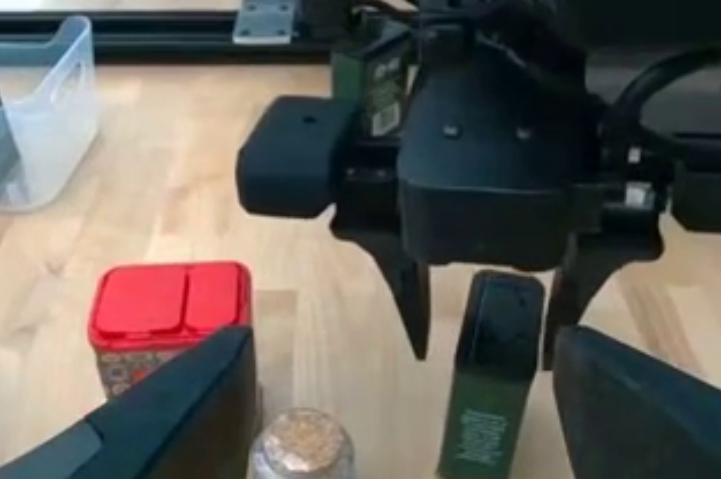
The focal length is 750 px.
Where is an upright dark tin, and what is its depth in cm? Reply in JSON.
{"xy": [487, 383], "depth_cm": 28.5}
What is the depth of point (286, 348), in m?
0.397
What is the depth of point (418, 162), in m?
0.201
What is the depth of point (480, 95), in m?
0.218
